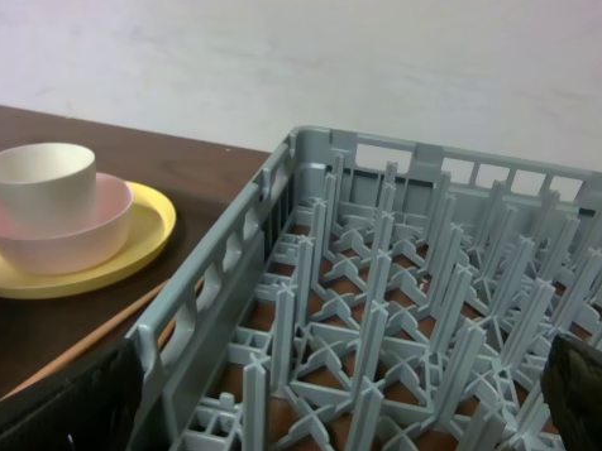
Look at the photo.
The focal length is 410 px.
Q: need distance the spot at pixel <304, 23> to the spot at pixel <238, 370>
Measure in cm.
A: 43.7
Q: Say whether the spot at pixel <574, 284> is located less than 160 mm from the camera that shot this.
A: No.
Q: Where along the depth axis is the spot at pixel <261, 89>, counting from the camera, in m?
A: 0.586
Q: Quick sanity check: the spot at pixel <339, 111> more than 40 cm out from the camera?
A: Yes.
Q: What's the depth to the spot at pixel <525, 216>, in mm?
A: 410
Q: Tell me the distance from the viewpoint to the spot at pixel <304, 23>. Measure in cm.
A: 52.9
